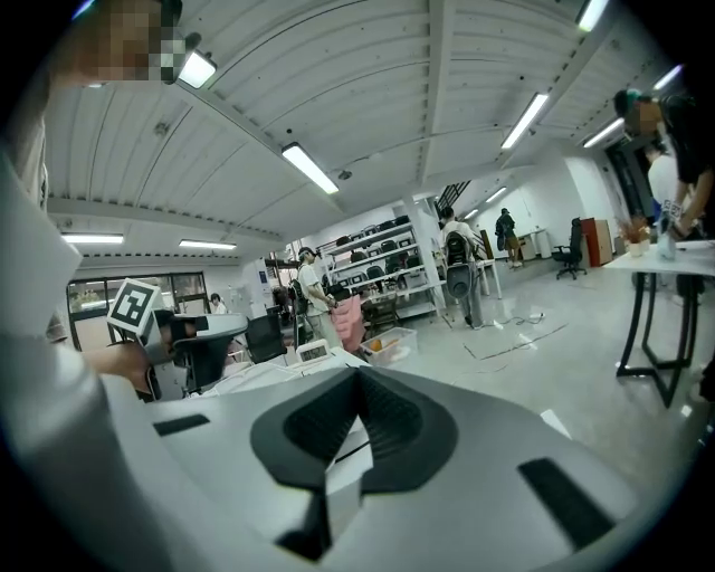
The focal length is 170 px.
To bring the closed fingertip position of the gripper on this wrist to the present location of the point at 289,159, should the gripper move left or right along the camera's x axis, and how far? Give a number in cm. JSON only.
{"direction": "left", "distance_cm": 71.8}

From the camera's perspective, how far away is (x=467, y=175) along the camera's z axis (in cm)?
289.5

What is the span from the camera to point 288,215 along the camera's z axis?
10.840ft

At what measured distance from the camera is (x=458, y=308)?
9.231 feet

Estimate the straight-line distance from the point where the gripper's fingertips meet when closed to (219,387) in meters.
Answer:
0.543

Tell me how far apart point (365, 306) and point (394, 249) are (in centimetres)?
122.3

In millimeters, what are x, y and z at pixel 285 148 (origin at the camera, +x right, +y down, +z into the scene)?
(-726, -1354, 1339)

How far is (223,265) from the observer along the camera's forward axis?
4.000m

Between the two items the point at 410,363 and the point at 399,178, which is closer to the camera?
the point at 410,363

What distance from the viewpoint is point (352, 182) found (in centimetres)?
283.0

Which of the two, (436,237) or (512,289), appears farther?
(436,237)

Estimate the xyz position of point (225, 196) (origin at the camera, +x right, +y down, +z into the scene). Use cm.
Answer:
(-201.7, -132.7, 199.3)

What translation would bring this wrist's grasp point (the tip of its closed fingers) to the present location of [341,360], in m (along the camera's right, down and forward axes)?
(-0.040, 0.161, 0.336)

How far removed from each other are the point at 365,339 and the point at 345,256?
1.997m

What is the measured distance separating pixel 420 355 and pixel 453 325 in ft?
2.809

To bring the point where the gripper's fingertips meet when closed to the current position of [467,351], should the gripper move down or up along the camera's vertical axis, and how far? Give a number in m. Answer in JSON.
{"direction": "down", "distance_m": 0.676}

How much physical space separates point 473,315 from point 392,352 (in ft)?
3.966

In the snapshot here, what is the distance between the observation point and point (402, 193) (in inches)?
131.15

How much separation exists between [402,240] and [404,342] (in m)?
2.023

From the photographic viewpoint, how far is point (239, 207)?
7.941 ft

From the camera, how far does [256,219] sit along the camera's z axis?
3.011 m

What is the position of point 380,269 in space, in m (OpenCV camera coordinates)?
(0.439, -0.269, 3.291)

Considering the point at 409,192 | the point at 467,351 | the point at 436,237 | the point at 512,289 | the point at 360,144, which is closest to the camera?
the point at 467,351

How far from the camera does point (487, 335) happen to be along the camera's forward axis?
1658 millimetres

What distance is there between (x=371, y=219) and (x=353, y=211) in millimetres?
711

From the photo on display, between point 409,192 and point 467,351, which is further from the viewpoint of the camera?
point 409,192

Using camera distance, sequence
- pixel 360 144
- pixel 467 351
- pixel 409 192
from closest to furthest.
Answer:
1. pixel 467 351
2. pixel 360 144
3. pixel 409 192
